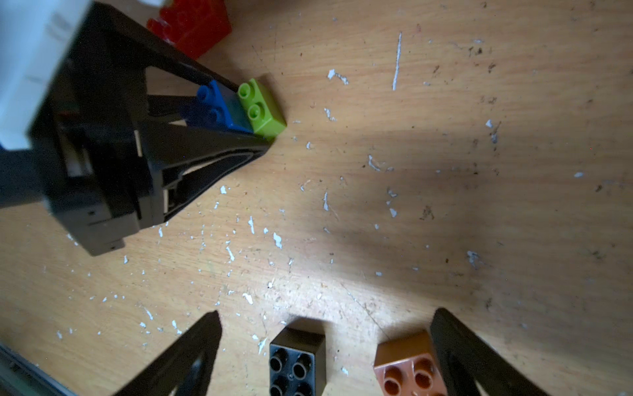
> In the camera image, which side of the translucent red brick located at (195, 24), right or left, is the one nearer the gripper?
right
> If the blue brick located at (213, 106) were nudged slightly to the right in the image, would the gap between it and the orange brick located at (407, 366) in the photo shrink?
yes
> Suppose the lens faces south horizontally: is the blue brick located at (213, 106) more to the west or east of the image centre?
east
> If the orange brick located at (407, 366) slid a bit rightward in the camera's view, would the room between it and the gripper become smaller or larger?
larger
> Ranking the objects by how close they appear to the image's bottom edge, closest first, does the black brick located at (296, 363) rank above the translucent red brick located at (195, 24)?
yes
